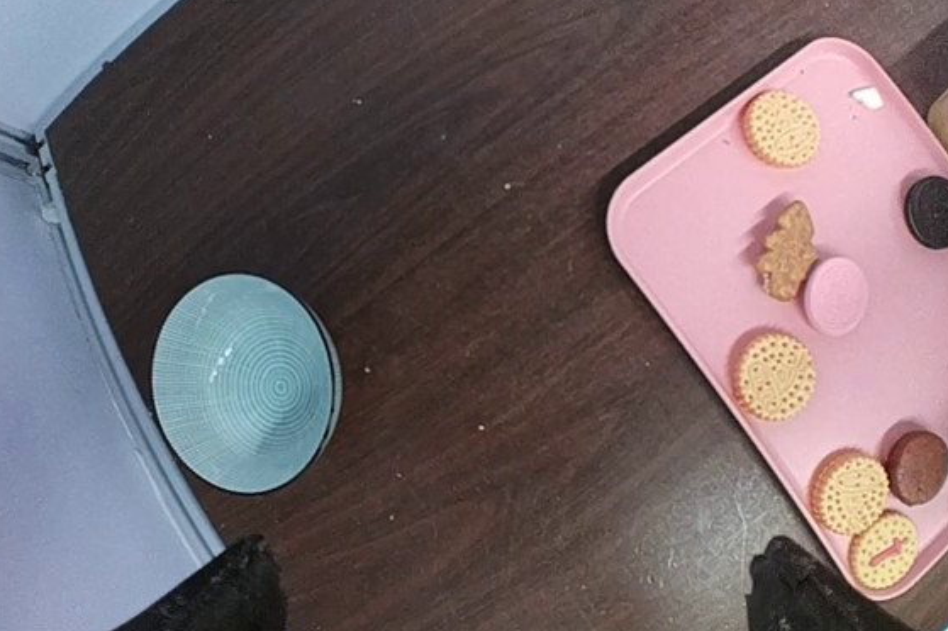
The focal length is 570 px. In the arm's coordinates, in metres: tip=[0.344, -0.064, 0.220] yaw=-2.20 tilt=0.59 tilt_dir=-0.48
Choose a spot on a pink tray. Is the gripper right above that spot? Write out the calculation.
Pink tray: at (692, 214)
Spot straight below the gripper: (554, 440)
Offset right in the picture ≈ 0.079 m
Offset up in the picture ≈ 0.123 m
Picture right, in the arm's axes = (cos(yaw), sin(yaw)) = (cos(-2.20), sin(-2.20)) = (-0.589, -0.808)
Picture up, in the arm's axes = (-sin(yaw), cos(yaw)) = (0.808, -0.589)
Move = offset right × picture right + offset up × picture up = 0.079 × (-0.589, -0.808) + 0.123 × (0.808, -0.589) = (0.053, -0.136) m
Goal = tip + move = (0.344, -0.064) + (0.053, -0.136) = (0.397, -0.200) m
Distance to move = √(0.053² + (-0.136)²) = 0.146 m
Lined up (within 0.02 m)? 0.146 ≥ 0.02, so no
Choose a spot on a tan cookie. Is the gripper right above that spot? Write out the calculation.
Tan cookie: at (779, 121)
Spot straight below the gripper: (554, 440)
Offset right in the picture ≈ 0.135 m
Offset up in the picture ≈ 0.177 m
Picture right, in the arm's axes = (cos(yaw), sin(yaw)) = (cos(-2.20), sin(-2.20)) = (-0.589, -0.808)
Picture up, in the arm's axes = (-sin(yaw), cos(yaw)) = (0.808, -0.589)
Move = offset right × picture right + offset up × picture up = 0.135 × (-0.589, -0.808) + 0.177 × (0.808, -0.589) = (0.064, -0.213) m
Goal = tip + move = (0.344, -0.064) + (0.064, -0.213) = (0.408, -0.277) m
Distance to move = √(0.064² + (-0.213)²) = 0.222 m
Lined up (within 0.02 m)? 0.222 ≥ 0.02, so no
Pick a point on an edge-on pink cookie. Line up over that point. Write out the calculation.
Edge-on pink cookie: at (836, 289)
Spot straight below the gripper: (554, 440)
Offset right in the picture ≈ 0.161 m
Offset up in the picture ≈ 0.079 m
Picture right, in the arm's axes = (cos(yaw), sin(yaw)) = (cos(-2.20), sin(-2.20)) = (-0.589, -0.808)
Picture up, in the arm's axes = (-sin(yaw), cos(yaw)) = (0.808, -0.589)
Move = offset right × picture right + offset up × picture up = 0.161 × (-0.589, -0.808) + 0.079 × (0.808, -0.589) = (-0.031, -0.177) m
Goal = tip + move = (0.344, -0.064) + (-0.031, -0.177) = (0.313, -0.241) m
Distance to move = √((-0.031)² + (-0.177)²) = 0.180 m
Already lined up (within 0.02 m)? 0.180 ≥ 0.02, so no
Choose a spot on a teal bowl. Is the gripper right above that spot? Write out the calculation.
Teal bowl: at (245, 358)
Spot straight below the gripper: (554, 440)
Offset right in the picture ≈ -0.168 m
Offset up in the picture ≈ 0.040 m
Picture right, in the arm's axes = (cos(yaw), sin(yaw)) = (cos(-2.20), sin(-2.20)) = (-0.589, -0.808)
Picture up, in the arm's axes = (-sin(yaw), cos(yaw)) = (0.808, -0.589)
Move = offset right × picture right + offset up × picture up = -0.168 × (-0.589, -0.808) + 0.040 × (0.808, -0.589) = (0.131, 0.112) m
Goal = tip + move = (0.344, -0.064) + (0.131, 0.112) = (0.475, 0.048) m
Distance to move = √(0.131² + 0.112²) = 0.172 m
Lined up (within 0.02 m)? 0.172 ≥ 0.02, so no
